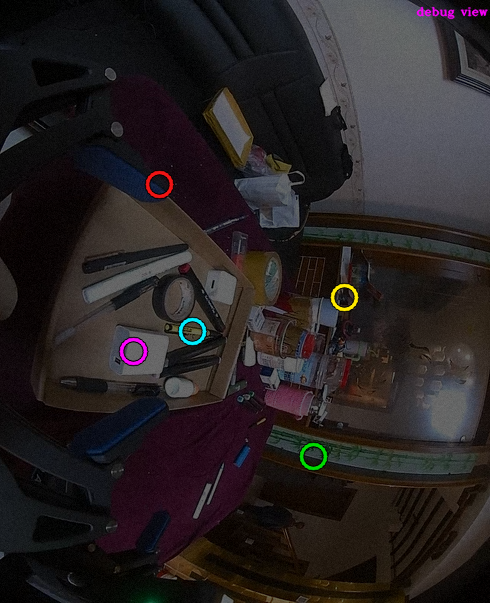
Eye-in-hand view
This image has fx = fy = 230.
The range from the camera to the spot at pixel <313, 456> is 1.230 meters.
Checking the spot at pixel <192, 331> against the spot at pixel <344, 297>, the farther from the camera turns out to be the spot at pixel <344, 297>.
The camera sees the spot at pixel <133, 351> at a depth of 0.205 meters.
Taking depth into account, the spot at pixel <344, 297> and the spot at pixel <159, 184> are 1.595 meters apart.
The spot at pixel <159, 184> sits 0.090 meters from the camera.
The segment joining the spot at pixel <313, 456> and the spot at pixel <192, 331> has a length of 1.478 meters.
